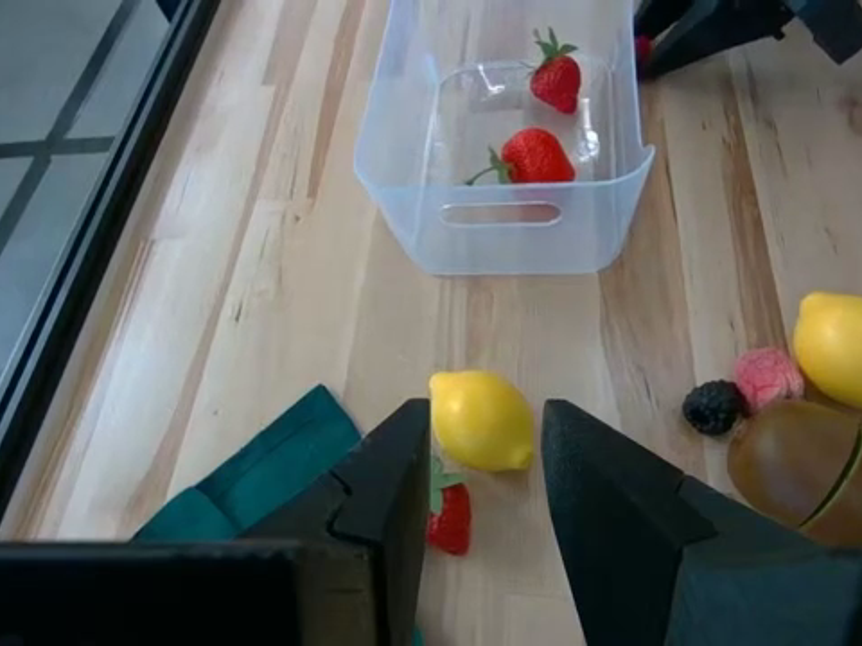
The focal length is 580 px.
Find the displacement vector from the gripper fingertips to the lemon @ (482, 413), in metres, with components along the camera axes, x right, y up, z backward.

0.007, -0.019, -0.151

